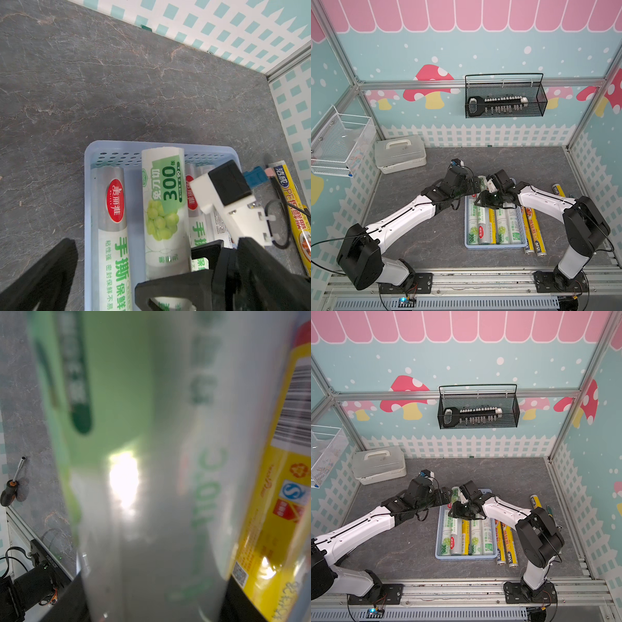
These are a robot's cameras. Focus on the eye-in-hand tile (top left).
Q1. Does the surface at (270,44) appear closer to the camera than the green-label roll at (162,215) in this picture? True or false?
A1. false

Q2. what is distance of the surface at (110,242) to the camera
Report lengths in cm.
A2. 21.3 centimeters

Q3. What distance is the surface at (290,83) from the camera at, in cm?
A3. 63.5 centimeters

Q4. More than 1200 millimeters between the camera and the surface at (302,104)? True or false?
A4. false

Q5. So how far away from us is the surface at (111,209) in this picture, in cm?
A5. 22.3 centimeters

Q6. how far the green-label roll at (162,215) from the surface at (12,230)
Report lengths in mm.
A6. 193 millimeters

